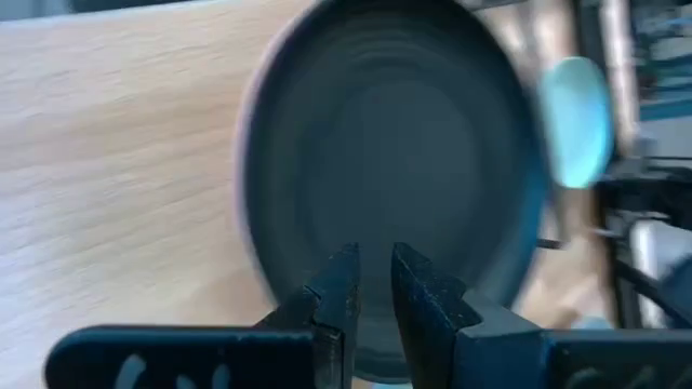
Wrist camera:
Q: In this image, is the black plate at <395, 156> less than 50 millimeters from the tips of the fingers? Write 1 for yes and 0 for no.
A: 0
